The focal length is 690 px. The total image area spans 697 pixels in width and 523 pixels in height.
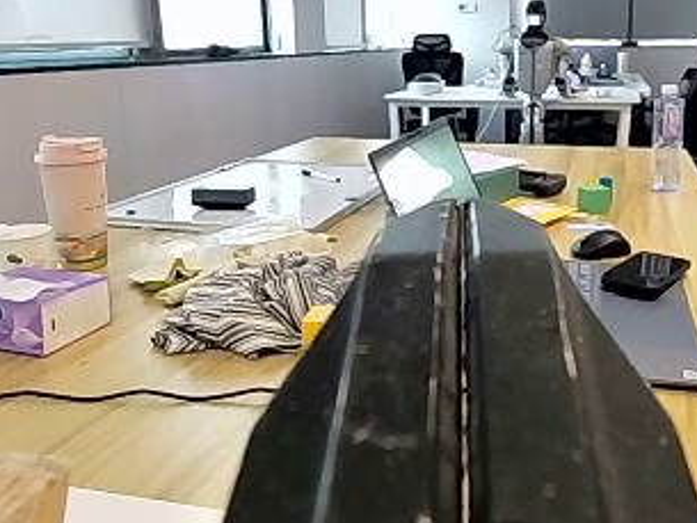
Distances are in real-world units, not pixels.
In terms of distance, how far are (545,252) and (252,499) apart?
0.039 meters

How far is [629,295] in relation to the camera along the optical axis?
0.874 meters

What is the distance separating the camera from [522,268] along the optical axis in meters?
0.074

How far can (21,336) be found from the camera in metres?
0.811

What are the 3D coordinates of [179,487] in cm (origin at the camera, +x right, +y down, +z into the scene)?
(-12.6, 17.1, 57.4)

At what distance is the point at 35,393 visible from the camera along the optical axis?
73.7cm

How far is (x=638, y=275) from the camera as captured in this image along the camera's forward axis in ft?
2.920

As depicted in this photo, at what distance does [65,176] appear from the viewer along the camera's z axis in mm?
1038

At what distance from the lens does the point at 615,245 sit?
1052mm

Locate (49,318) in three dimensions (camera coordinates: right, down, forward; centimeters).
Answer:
(-31.4, 5.8, 80.3)

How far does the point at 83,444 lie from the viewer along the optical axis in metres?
0.645

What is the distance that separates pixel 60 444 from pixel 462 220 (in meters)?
0.636

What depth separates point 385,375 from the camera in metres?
0.064

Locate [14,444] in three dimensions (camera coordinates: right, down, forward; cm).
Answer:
(-27.7, 15.2, 65.2)
